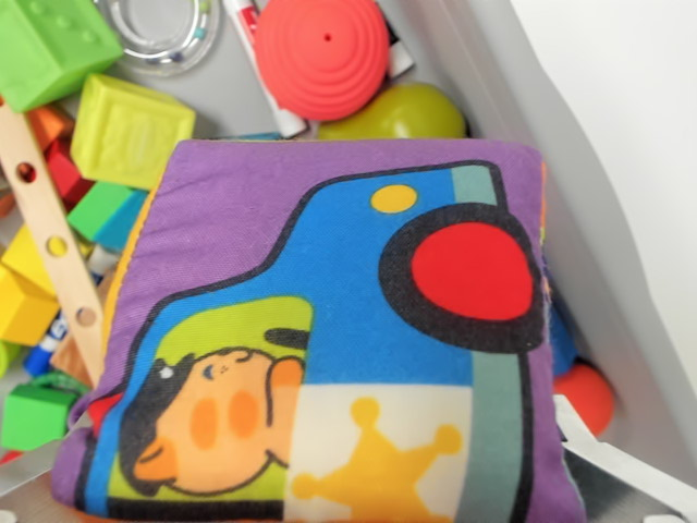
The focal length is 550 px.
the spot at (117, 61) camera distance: 36.5 centimetres
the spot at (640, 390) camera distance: 37.0 centimetres
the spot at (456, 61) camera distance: 32.7 centimetres
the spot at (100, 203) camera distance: 35.7 centimetres
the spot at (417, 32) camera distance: 35.6 centimetres
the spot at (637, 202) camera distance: 31.3 centimetres
